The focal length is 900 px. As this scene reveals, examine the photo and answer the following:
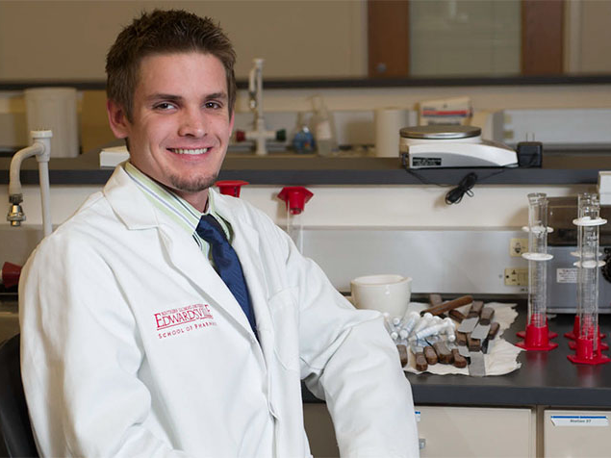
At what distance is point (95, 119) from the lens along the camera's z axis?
4.30m

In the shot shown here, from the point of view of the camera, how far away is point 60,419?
1.21 metres

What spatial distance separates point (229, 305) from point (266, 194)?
75 centimetres

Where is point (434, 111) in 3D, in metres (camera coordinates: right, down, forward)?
(0.57, -0.52, 3.96)

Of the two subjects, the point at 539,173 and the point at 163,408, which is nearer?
the point at 163,408

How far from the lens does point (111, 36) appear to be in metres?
5.34

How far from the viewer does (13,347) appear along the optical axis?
1.26 meters

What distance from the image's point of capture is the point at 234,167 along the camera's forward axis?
2077 mm

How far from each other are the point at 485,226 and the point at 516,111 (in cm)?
227

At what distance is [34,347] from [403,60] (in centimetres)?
446

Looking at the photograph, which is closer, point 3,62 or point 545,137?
point 545,137

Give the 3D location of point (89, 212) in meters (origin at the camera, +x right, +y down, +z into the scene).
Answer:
(-0.32, -0.02, 1.31)

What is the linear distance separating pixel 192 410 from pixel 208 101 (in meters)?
0.46

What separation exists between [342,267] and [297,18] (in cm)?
350

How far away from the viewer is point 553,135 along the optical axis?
165 inches

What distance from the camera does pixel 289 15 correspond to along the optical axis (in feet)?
17.2

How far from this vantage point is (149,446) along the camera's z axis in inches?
46.6

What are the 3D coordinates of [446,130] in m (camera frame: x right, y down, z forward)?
(0.32, -0.22, 2.04)

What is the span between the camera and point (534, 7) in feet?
17.1

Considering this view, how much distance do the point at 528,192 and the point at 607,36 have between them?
11.5 feet

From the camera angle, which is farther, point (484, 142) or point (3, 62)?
point (3, 62)

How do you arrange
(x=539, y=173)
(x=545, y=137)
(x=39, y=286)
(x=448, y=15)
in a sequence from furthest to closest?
(x=448, y=15) > (x=545, y=137) > (x=539, y=173) > (x=39, y=286)

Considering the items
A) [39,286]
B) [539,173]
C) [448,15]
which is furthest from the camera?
[448,15]
